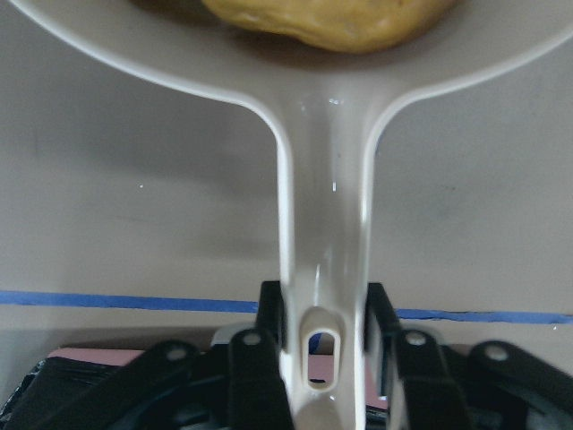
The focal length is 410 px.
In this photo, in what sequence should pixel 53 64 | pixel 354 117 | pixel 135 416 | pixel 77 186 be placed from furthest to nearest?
pixel 77 186 → pixel 53 64 → pixel 354 117 → pixel 135 416

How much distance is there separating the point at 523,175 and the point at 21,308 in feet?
0.906

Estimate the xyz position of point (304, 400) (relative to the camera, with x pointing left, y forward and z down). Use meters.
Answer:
(-0.005, 0.157, 0.071)

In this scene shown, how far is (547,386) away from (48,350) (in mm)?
243

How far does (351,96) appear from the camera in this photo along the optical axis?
0.141 metres

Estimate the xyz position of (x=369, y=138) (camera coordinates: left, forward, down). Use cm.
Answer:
(-2.6, 13.6, -2.5)

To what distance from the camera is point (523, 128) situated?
8.19 inches

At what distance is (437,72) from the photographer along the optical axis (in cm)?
13.6

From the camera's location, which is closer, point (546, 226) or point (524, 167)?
point (524, 167)

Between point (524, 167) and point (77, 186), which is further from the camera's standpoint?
point (524, 167)

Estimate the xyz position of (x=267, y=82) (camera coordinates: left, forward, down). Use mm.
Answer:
(8, 143, -45)

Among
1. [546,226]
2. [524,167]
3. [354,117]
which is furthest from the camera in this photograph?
[546,226]

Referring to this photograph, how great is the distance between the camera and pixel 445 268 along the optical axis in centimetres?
24.4

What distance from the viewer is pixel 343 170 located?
0.144m

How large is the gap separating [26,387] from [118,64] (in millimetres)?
197

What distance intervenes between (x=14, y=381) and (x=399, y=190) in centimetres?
24.4

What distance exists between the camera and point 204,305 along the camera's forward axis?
0.764 ft

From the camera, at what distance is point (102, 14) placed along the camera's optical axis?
0.432ft

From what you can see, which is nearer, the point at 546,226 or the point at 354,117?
the point at 354,117

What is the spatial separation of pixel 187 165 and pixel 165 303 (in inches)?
3.28

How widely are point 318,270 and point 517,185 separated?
0.460 ft

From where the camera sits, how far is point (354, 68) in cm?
14.5

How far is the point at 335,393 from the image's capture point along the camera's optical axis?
15.6 cm
